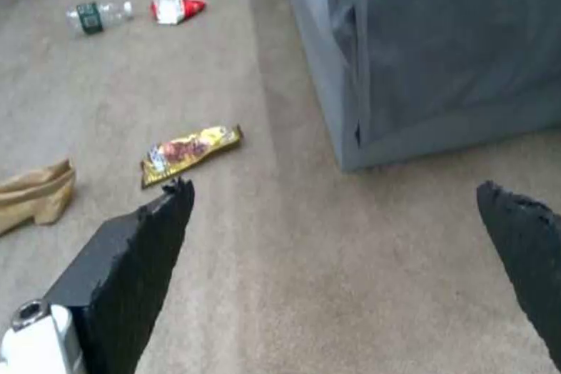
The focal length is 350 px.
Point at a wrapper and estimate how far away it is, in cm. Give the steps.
Pixel: (190, 150)
Endpoints: (141, 170), (240, 129)
Size in the image = √((240 − 141)² + (170 − 129)²) = 107 px
Real size ≈ 19.8 cm
Depth = focal length × real size / size in the image = 350 × 19.8 / 107 = 64.8 cm
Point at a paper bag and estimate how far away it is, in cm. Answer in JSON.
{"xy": [18, 197], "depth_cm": 60.5}
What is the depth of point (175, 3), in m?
1.035
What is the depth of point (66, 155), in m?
0.730
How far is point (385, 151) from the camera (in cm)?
62.5
